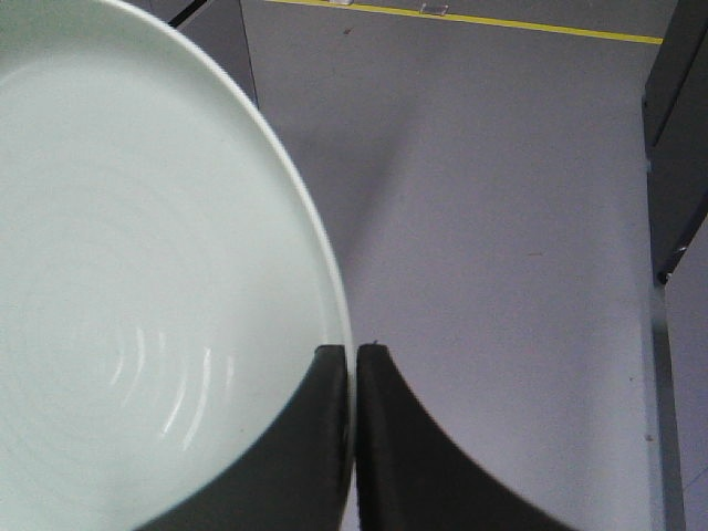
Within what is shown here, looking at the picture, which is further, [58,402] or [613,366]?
[613,366]

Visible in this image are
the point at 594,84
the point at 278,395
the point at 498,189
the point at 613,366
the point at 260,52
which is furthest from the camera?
the point at 260,52

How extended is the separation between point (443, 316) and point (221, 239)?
45.90 inches

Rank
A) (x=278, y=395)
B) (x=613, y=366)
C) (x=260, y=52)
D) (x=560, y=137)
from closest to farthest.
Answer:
(x=278, y=395) → (x=613, y=366) → (x=560, y=137) → (x=260, y=52)

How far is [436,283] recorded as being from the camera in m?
1.354

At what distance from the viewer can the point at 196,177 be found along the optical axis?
0.521ft

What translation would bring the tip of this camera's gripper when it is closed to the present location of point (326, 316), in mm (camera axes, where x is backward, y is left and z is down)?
(-27, 7, -10)

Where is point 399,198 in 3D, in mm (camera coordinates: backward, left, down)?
(-1578, -141, -130)

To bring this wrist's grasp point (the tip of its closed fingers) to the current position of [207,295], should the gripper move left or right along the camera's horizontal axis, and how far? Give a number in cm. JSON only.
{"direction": "left", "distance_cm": 4.2}

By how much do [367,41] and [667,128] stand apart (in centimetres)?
121.3

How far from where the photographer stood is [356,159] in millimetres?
1711

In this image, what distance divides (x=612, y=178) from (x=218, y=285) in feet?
5.444

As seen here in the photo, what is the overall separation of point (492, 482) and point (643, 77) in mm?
2253

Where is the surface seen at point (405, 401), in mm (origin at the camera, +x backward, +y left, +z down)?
(-92, -9, 27)

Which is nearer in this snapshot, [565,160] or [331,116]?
[565,160]

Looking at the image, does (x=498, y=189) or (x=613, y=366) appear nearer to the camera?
(x=613, y=366)

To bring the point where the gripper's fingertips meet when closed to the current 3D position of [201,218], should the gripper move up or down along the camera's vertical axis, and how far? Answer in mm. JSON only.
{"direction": "up", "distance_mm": 37}

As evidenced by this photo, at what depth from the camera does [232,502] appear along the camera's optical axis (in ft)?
0.204

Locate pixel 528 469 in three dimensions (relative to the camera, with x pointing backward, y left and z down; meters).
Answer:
(-1.034, -0.335, 0.429)

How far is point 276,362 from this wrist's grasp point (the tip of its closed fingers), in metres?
0.038

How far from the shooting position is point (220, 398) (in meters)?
0.155

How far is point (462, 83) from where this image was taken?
6.556ft

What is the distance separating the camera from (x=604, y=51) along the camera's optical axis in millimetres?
2114

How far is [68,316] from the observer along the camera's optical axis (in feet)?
0.544

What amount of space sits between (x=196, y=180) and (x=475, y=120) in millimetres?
1784

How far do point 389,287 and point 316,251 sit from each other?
1.217 m

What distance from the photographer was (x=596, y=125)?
178.2 cm
